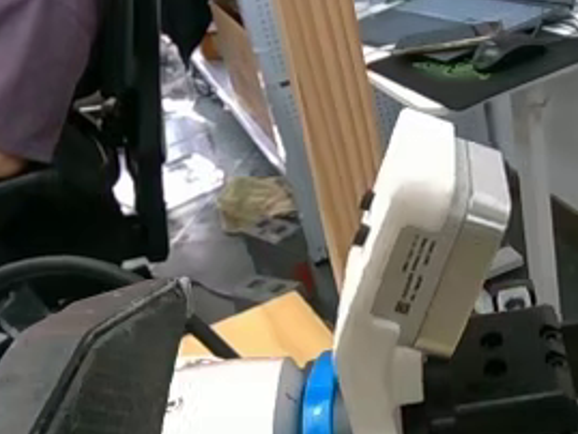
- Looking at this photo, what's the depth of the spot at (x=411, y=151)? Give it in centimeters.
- It's 16.7 cm away.
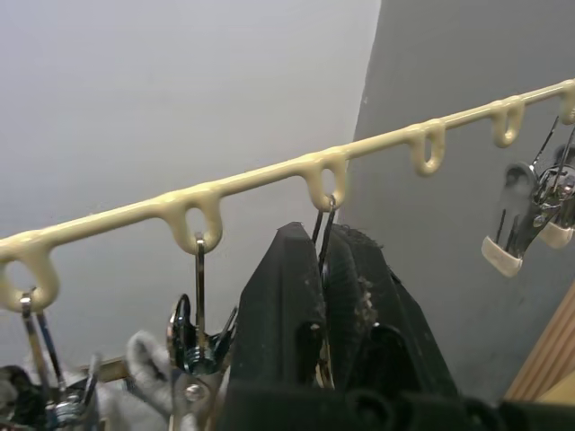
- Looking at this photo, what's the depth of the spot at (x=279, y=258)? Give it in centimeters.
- It's 7.9 cm away.
